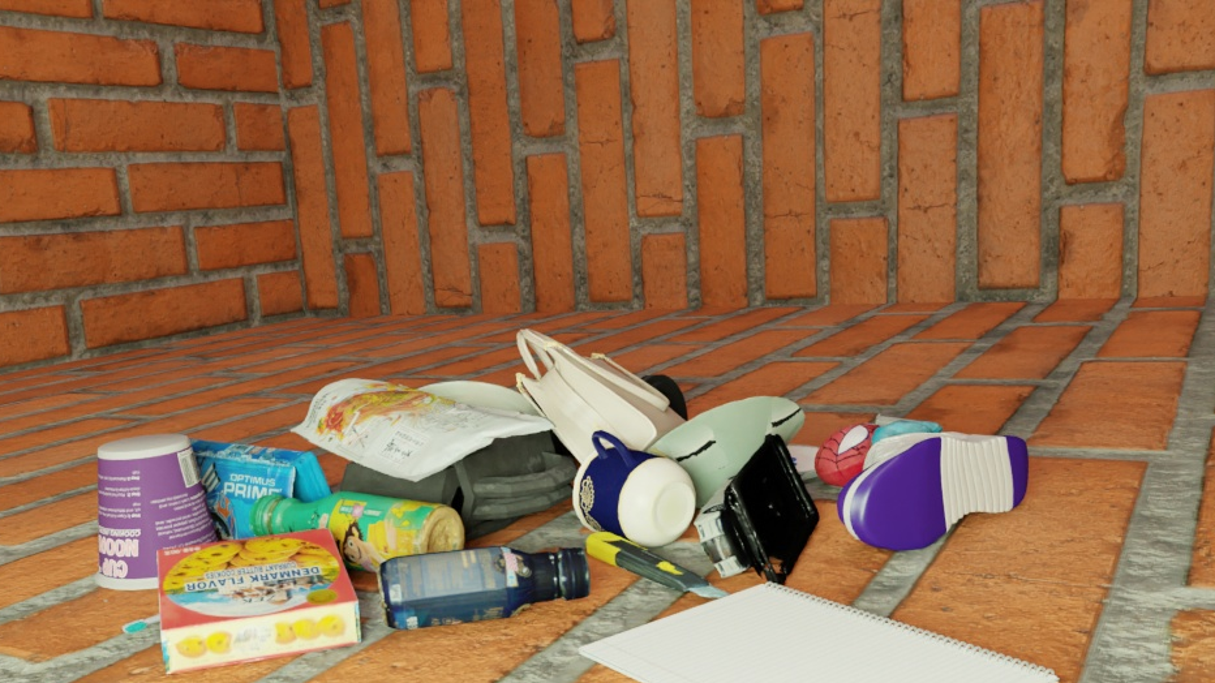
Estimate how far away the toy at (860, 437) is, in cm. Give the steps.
Edges: (824, 483), (934, 422)
Physical span ~ 12.5 cm
Span in pixels = sqrt((934 - 824)**2 + (483 - 422)**2) = 126 px
Focal length ~ 1200 px
Distance from the camera = focal length * physical span / span in pixels = 1200 * 12.5 / 126 = 119.0 cm
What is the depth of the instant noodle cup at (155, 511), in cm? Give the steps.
Edges: (155, 434), (155, 587)
Physical span ~ 14.3 cm
Span in pixels = 587 - 434 = 153 px
Distance from the camera = focal length * physical span / span in pixels = 1200 * 14.3 / 153 = 112.2 cm
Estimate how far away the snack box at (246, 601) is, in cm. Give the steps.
Edges: (160, 612), (353, 585)
Physical span ~ 15.1 cm
Span in pixels = sqrt((353 - 160)**2 + (612 - 585)**2) = 195 px
Distance from the camera = focal length * physical span / span in pixels = 1200 * 15.1 / 195 = 92.9 cm
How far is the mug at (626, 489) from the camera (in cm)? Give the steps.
Edges: (577, 471), (693, 517)
Physical span ~ 11.2 cm
Span in pixels = sqrt((693 - 577)**2 + (517 - 471)**2) = 125 px
Distance from the camera = focal length * physical span / span in pixels = 1200 * 11.2 / 125 = 107.5 cm
